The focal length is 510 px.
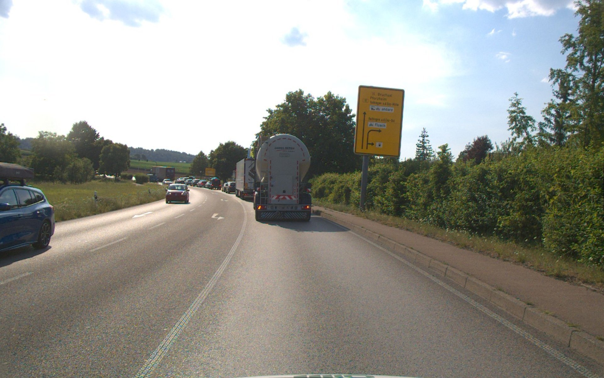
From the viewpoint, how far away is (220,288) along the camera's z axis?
7.72 m

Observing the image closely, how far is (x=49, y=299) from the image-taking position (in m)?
6.79

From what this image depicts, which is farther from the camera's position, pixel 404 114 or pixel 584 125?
pixel 404 114

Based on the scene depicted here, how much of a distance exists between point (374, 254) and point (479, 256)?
2.42 meters

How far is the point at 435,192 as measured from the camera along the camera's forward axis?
18.4m

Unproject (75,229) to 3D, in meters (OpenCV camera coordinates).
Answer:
(-7.74, 1.39, 17.03)

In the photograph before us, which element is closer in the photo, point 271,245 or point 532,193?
point 532,193

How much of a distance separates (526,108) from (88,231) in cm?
1554

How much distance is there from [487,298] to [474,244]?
17.7ft

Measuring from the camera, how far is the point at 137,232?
54.3 feet

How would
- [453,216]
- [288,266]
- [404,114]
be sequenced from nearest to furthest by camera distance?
1. [288,266]
2. [453,216]
3. [404,114]

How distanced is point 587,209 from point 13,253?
1120 centimetres

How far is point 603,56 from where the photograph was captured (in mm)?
16191

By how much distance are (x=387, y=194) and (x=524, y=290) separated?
15379 mm

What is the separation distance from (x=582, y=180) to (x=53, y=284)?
971 centimetres

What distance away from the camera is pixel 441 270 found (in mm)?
9415

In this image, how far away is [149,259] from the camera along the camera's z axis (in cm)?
1072

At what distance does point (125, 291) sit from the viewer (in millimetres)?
7451

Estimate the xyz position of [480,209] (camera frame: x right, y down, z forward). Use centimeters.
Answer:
(499, 65, 1458)

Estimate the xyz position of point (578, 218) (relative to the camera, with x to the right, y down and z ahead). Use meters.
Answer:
(5.28, 0.60, 9.88)

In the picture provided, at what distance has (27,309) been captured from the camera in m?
6.34

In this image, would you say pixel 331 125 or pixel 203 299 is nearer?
pixel 203 299

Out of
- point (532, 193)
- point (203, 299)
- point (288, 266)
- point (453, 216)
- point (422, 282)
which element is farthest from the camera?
point (453, 216)
